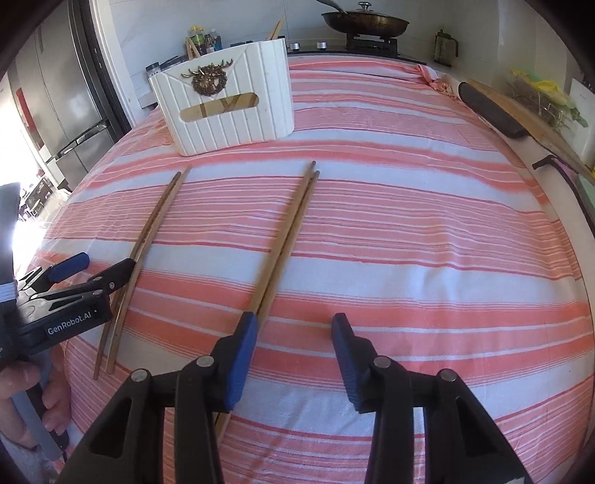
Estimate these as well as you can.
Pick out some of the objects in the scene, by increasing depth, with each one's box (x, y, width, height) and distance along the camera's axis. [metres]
- wooden chopstick: [215, 171, 105, 274], 0.096 m
- striped tablecloth: [38, 55, 556, 429], 0.142 m
- wooden chopstick: [248, 161, 68, 154], 0.144 m
- white plastic basket: [150, 38, 144, 118], 0.206 m

